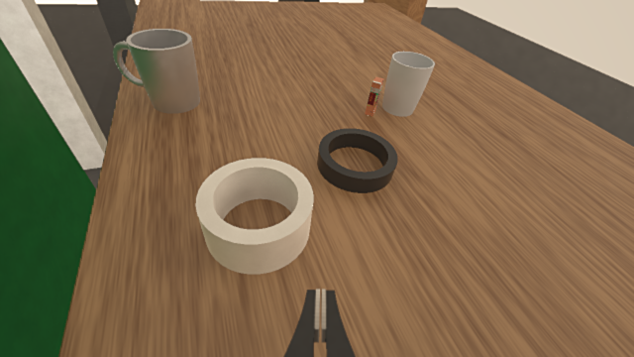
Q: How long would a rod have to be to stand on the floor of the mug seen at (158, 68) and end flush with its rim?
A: Around 0.086m
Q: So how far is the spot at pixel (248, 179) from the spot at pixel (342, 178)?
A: Around 0.106m
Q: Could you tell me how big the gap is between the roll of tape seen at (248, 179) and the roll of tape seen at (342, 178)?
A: Around 0.051m
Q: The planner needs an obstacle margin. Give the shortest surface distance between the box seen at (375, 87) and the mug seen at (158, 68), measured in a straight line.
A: Around 0.258m
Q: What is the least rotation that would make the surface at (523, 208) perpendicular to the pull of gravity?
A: Around 0°
